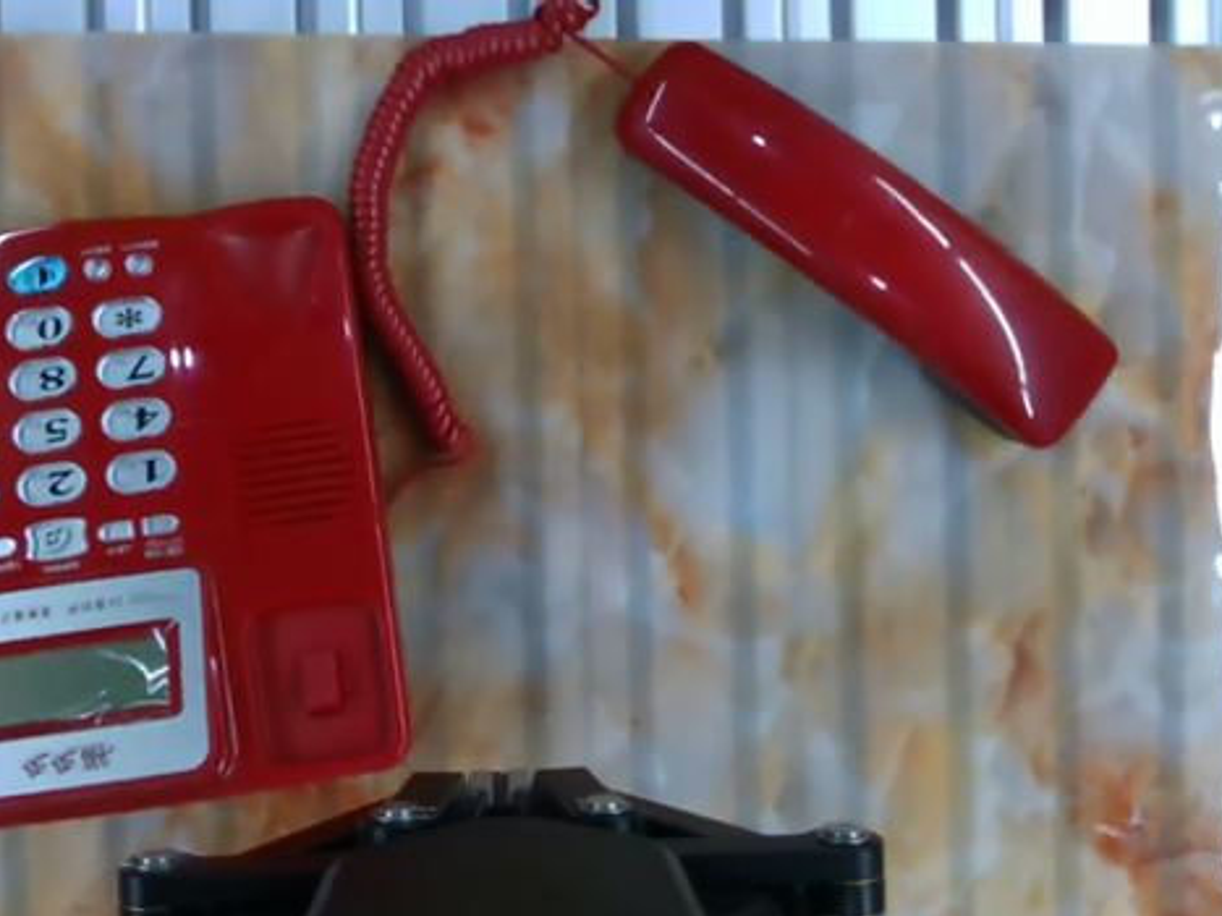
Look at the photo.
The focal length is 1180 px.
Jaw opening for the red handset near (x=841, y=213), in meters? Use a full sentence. From the image, the width of the red handset near (x=841, y=213) is estimated at 0.046 meters.
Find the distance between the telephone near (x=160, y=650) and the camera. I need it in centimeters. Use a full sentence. The telephone near (x=160, y=650) has a depth from the camera of 39.6 centimeters.
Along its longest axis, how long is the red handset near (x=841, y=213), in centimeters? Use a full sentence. The overall length of the red handset near (x=841, y=213) works out to 19.4 centimeters.
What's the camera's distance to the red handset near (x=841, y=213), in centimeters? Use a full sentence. The camera is separated from the red handset near (x=841, y=213) by 40.3 centimeters.
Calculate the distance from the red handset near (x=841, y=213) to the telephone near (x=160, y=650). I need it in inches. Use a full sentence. Measured point to point, the red handset near (x=841, y=213) and the telephone near (x=160, y=650) are 10.7 inches apart.
